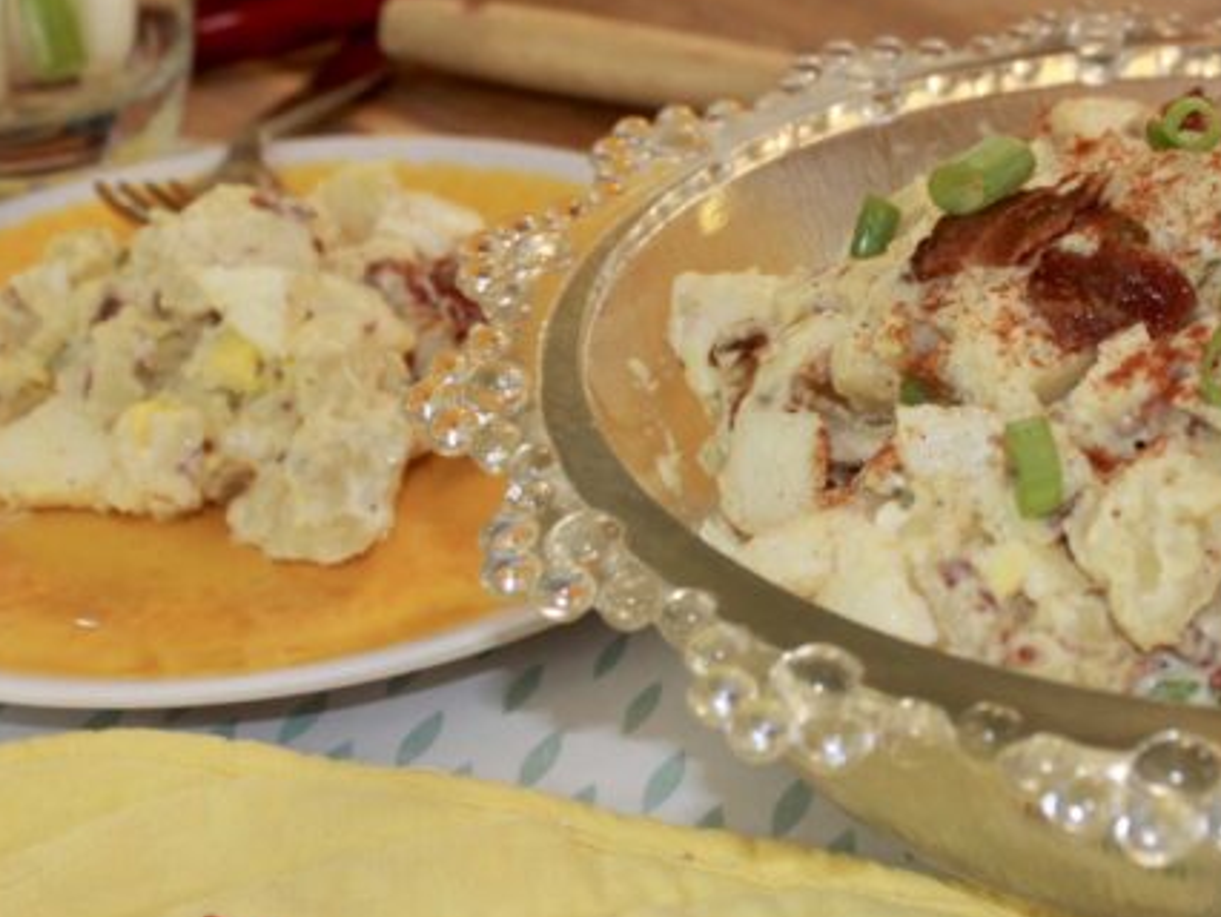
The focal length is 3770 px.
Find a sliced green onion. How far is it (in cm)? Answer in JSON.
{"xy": [981, 176], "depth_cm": 82.6}
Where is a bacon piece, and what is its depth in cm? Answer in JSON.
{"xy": [1016, 230], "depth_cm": 81.4}
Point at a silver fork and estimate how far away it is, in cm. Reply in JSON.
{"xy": [250, 144], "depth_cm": 104.4}
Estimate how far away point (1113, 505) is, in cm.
76.0
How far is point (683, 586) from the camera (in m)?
0.745
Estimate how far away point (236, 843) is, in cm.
79.4
